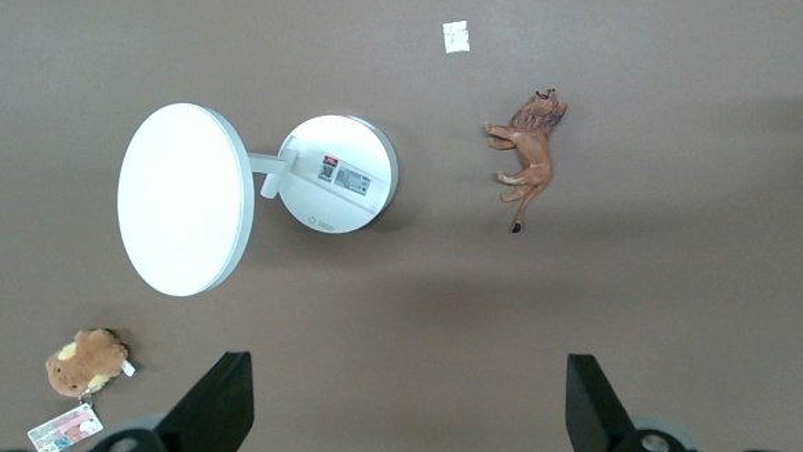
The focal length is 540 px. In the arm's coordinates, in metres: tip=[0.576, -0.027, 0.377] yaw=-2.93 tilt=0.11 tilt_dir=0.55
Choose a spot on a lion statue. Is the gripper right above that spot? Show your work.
Lion statue: at (528, 134)
Spot straight below the gripper: (474, 177)
Error right in the image ≈ 0.054 m
Error up in the image ≈ 0.045 m
Image right, in the arm's axes = (cos(yaw), sin(yaw)) = (cos(-2.93), sin(-2.93)) = (-0.978, -0.210)
Image up, in the arm's axes = (-sin(yaw), cos(yaw)) = (0.210, -0.978)
Move = error right · image right + error up · image up = 0.054 · (-0.978, -0.210) + 0.045 · (0.210, -0.978) = (-0.043, -0.055) m
New position = tip + move = (0.576, -0.027) + (-0.043, -0.055) = (0.533, -0.082) m
Distance to move = √((-0.043)² + (-0.055)²) = 0.070 m
Lined up (within 0.02 m)? 0.070 ≥ 0.02, so no
